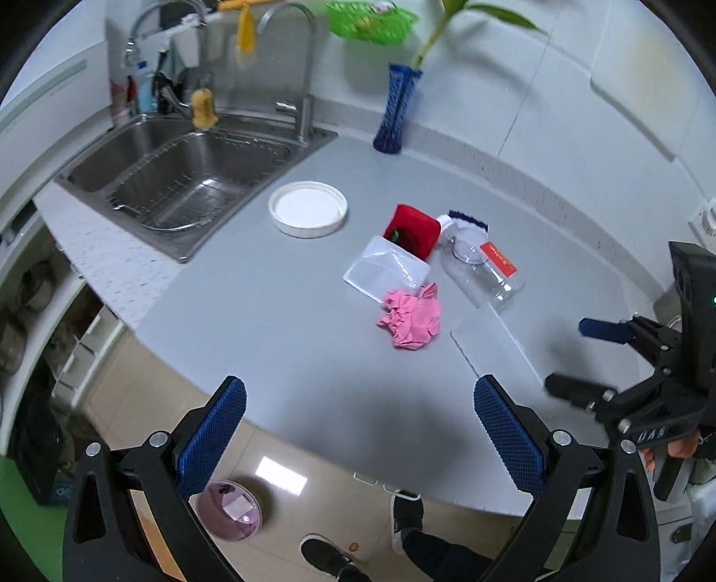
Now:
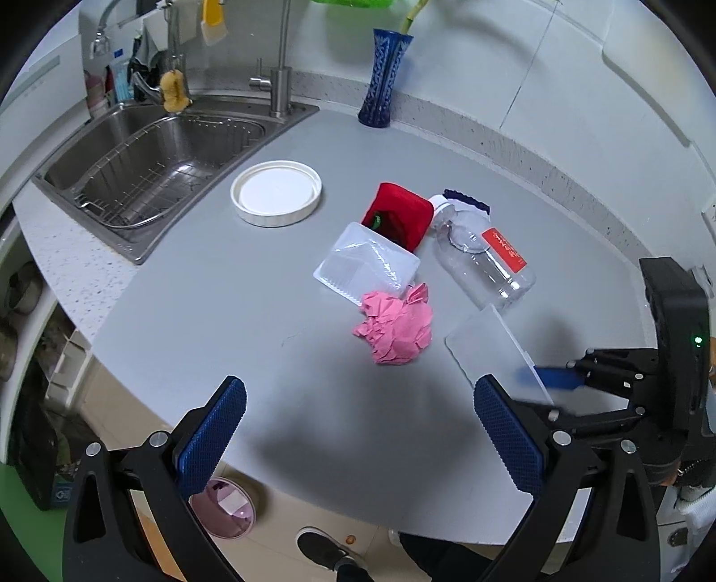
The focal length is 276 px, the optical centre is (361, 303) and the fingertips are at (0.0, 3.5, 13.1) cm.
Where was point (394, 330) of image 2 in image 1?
[412, 318]
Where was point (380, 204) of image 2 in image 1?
[397, 221]
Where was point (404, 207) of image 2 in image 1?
[417, 225]
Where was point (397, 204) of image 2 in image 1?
[411, 222]
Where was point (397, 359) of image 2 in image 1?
[413, 342]
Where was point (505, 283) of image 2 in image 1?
[499, 286]
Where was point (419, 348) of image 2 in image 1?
[431, 335]
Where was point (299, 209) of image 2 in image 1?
[330, 224]
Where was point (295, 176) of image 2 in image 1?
[323, 196]
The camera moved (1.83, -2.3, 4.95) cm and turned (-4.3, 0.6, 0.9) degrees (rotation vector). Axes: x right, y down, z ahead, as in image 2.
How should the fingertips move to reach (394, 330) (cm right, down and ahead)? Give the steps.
In image 1: (412, 318)
Lens distortion: small
Corrected for the turn = (412, 318) rotated by (4.3, -0.6, -0.9) degrees = (409, 296)
Shift in y = 296 - 330 = -34 px
Pixels from centre = 296 - 303 = -7 px
Depth = (focal length · move down - pixels from centre · move ahead) / shift = (276 · (-2.3) - (-7) · 4.95) / (-34) = (-634.8 - (-34.65)) / (-34) = -600.15 / (-34) = 17.7 cm
Right of the camera = (x - centre x) · depth / focal length = (394 - 361) · 17.7 / 276 = 2.1 cm
Down from the camera = (y - centre y) · depth / focal length = (330 - 303) · 17.7 / 276 = 1.7 cm
From the fingertips = (right, down, depth) - fingertips = (2.1, 1.7, 17.7) - (0.0, 3.5, 13.1) = (2.1, -1.8, 4.6) cm
Is that point where the fingertips would close? no
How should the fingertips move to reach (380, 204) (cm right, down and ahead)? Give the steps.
In image 1: (397, 221)
Lens distortion: too large to triangulate
Estimated depth ≈ 21.7 cm
Right of the camera ≈ 1.6 cm
Down from the camera ≈ -8.2 cm
From the fingertips = (right, down, depth) - fingertips = (1.6, -8.2, 21.7) - (0.0, 3.5, 13.1) = (1.6, -11.7, 8.6) cm
Is that point where the fingertips would close? no
